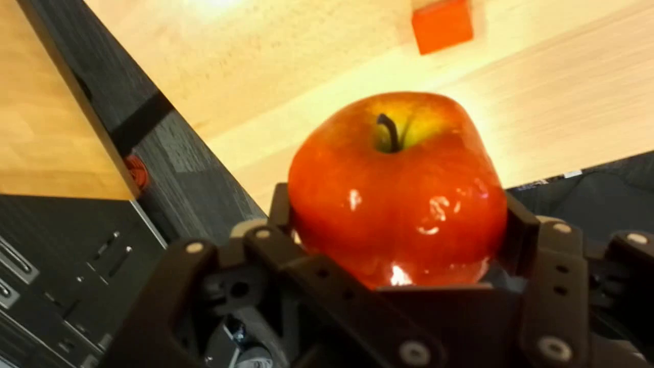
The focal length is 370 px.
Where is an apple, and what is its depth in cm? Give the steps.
Location: (396, 193)
Opposite edges: (289, 194), (500, 185)
Apparent size = sqrt((500 - 289)^2 + (194 - 185)^2) = 211 px
Real size: about 7.5 cm
Depth = focal length * real size / apparent size = 370 * 7.5 / 211 = 13.2 cm
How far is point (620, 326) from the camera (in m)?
0.112
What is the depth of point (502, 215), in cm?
13.0
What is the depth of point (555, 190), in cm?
131.2
